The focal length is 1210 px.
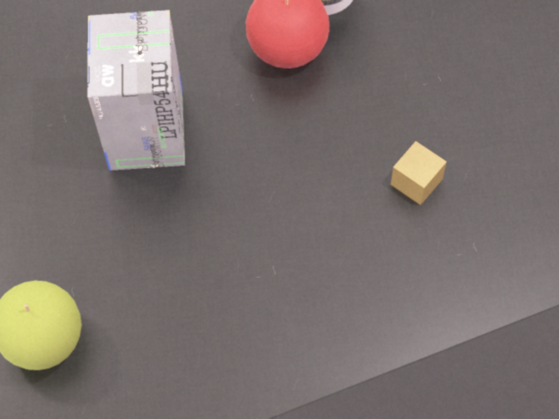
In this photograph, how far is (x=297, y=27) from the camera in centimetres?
103.7

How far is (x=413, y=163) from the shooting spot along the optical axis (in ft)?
3.319

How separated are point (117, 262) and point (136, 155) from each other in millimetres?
93

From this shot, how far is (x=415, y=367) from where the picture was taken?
0.954 m

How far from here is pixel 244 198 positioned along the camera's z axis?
1.034 metres

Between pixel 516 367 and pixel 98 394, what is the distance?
331mm

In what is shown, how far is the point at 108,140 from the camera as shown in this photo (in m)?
1.000

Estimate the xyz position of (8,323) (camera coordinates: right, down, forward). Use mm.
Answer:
(-207, 88, 921)

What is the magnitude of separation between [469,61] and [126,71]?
32.6cm

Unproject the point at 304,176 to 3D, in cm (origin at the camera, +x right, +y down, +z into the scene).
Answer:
(2.1, -2.8, 104.3)

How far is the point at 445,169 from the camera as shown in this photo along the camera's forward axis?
104.4 cm

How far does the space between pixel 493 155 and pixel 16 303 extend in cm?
42.4

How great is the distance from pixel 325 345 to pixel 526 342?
0.521 feet

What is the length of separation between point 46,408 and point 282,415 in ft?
0.614

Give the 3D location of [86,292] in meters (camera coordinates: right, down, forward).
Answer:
(-0.160, 0.069, 0.998)

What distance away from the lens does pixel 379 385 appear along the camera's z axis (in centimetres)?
94.7

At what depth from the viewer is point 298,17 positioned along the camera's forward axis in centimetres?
103.7

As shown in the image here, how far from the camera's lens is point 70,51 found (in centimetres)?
110.3
